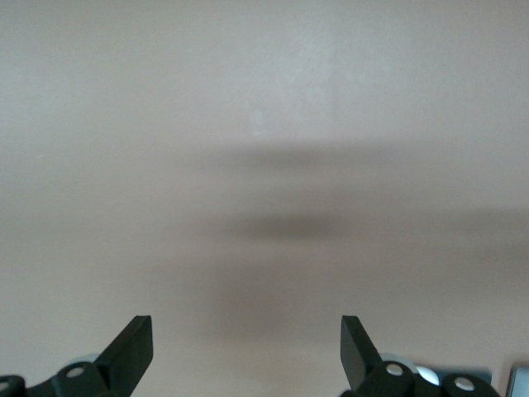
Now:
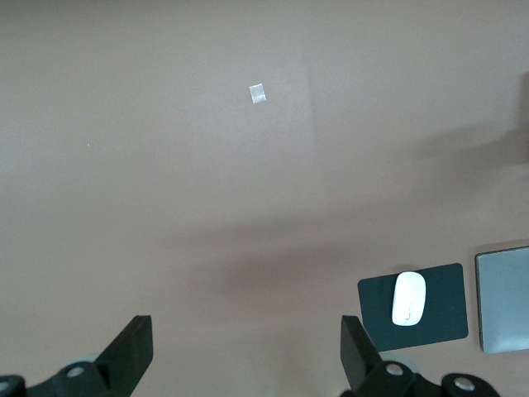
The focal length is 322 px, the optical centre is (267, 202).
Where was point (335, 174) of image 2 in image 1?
[346, 243]
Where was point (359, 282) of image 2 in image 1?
hidden
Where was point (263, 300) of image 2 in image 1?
[235, 365]
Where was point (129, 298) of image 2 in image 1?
[84, 334]
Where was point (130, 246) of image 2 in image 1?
[87, 282]
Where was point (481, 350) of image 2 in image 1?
out of view
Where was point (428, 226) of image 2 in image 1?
[455, 323]
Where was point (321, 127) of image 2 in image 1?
[336, 182]
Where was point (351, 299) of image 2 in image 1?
[340, 384]
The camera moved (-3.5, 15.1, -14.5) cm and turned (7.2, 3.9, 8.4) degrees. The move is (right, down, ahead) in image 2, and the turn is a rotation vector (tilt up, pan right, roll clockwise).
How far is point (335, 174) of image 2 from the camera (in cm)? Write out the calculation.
Match in image 1: (346, 243)
Lens distortion: small
Corrected for the turn = (346, 243) rotated by (-7.2, -3.9, -8.4) degrees = (333, 273)
Disparity in y = 273 - 174 = 99 px
Pixels from centre = 273 - 202 = 71 px
Depth = (focal length * move down - pixels from centre * move ahead) / disparity = (322 * 15.1 - 71 * (-14.5)) / 99 = (4862.2 - (-1029.5)) / 99 = 5891.7 / 99 = 59.5 cm
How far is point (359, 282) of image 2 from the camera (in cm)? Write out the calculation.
Match in image 1: hidden, so can't triangulate
Depth ~ 62.9 cm
